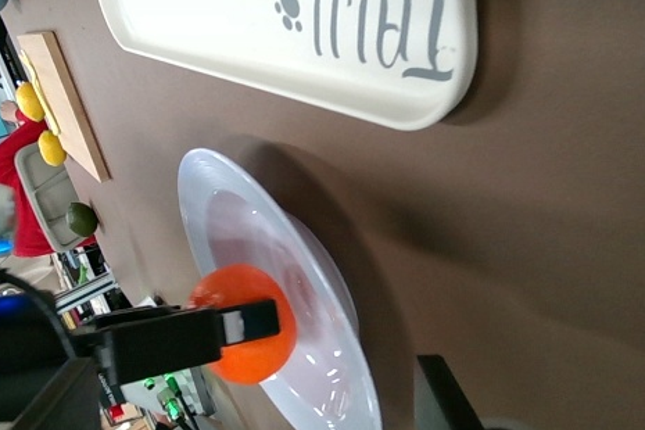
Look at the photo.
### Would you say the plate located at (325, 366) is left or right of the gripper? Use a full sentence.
The side of the gripper that the plate is on is the right.

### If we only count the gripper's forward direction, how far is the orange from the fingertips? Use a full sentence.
The along-axis distance from the fingertips to the orange works out to 157mm.

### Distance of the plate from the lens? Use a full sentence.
The camera is separated from the plate by 350mm.

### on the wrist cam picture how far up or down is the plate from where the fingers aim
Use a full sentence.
In the end effector frame, the vertical misalignment between the approach axis and the plate is 91mm down.

